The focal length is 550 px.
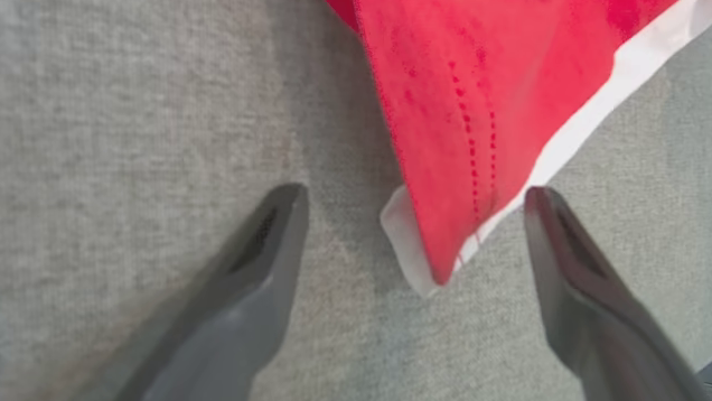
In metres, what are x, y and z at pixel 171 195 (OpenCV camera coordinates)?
(-0.026, -0.001, 0.079)

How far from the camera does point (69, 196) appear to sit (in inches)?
2.83

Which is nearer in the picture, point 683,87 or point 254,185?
point 254,185

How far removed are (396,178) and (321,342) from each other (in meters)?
0.03

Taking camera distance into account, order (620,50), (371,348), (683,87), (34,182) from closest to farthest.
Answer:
(34,182) → (371,348) → (620,50) → (683,87)

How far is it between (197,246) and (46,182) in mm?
22

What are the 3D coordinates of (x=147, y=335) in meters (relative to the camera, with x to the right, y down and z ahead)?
(-0.029, 0.019, 0.079)

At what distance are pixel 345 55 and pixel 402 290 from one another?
4.6cm

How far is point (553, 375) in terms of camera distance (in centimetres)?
14.2

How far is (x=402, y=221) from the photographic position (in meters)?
0.10

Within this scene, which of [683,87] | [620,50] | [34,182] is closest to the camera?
[34,182]

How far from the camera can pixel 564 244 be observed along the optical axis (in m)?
0.09

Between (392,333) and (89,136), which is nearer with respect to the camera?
(89,136)

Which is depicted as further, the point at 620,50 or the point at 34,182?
the point at 620,50

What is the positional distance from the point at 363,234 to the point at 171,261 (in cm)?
3.4

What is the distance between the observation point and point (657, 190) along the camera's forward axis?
0.581 feet

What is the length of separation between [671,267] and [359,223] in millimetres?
141

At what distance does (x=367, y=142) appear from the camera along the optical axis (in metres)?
0.10

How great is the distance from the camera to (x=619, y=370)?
0.07 metres

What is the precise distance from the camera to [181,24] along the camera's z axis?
7.9 centimetres

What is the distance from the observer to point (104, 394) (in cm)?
7.6

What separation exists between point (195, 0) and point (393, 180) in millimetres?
47

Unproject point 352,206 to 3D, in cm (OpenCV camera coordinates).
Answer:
(0.0, 0.1, 9.9)
